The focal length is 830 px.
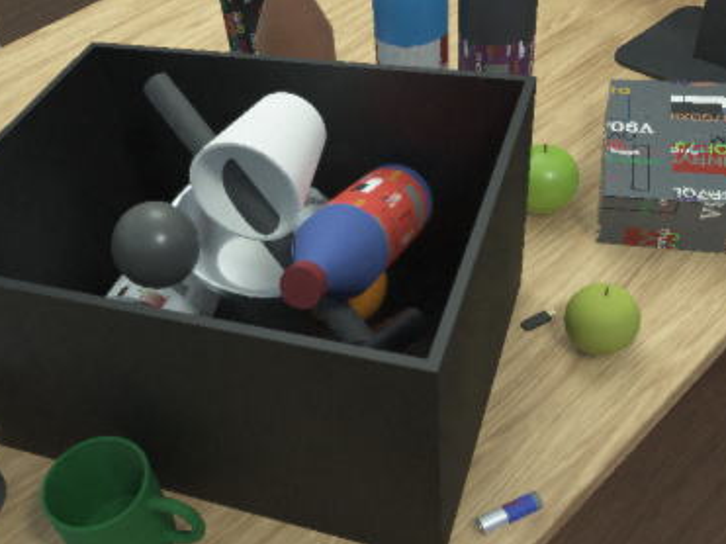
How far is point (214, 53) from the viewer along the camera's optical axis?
0.722m

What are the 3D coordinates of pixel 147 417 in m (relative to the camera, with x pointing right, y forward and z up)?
(-0.155, 0.587, -0.105)

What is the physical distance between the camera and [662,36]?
3.544 feet

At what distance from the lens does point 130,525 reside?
565 millimetres

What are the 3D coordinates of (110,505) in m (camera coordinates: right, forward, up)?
(-0.202, 0.650, -0.187)

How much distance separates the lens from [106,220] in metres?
0.810

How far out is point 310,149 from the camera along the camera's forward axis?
2.121ft

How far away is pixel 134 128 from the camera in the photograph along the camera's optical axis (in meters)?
0.808

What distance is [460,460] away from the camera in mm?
598

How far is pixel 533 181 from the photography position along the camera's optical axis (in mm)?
828

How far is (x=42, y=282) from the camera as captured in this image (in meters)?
0.728

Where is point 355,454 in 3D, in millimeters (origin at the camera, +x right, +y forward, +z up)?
(-5, 532, -118)
